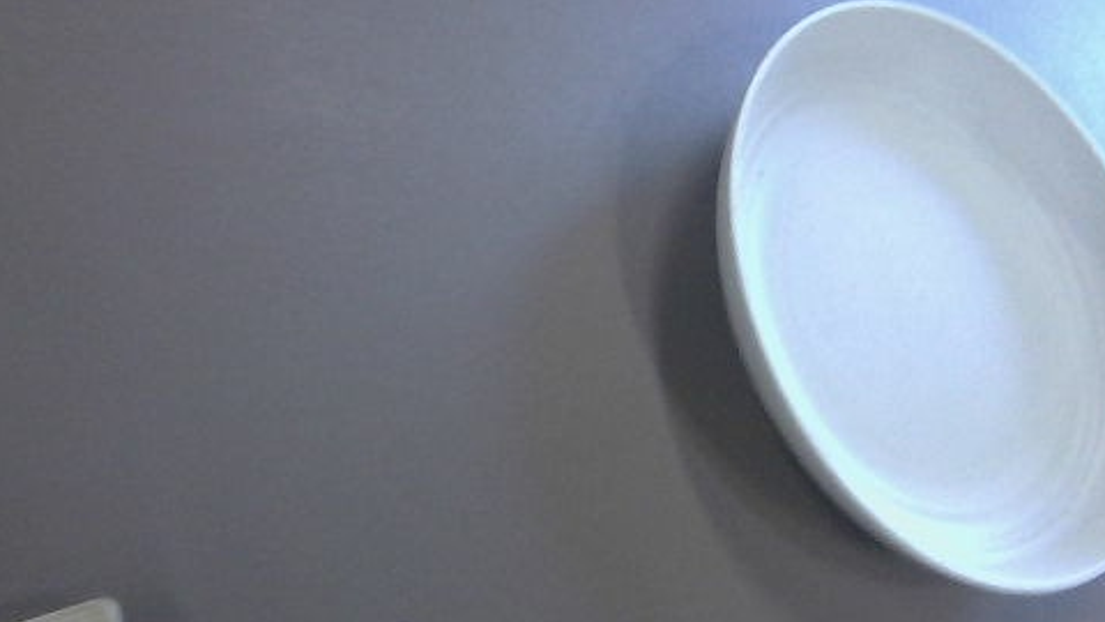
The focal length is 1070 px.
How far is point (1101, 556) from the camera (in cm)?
33.7
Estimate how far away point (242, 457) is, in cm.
25.5
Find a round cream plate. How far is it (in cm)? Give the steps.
Position in the image: (954, 298)
Opposite edges: (805, 20), (1085, 580)
Span in pixels = √((1085 − 805)² + (580 − 20)²) = 626 px
True span ≈ 19.7 cm
Distance from the camera = focal length × true span ÷ span in pixels = 1070 × 19.7 ÷ 626 = 33.7 cm
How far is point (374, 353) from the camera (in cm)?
27.8
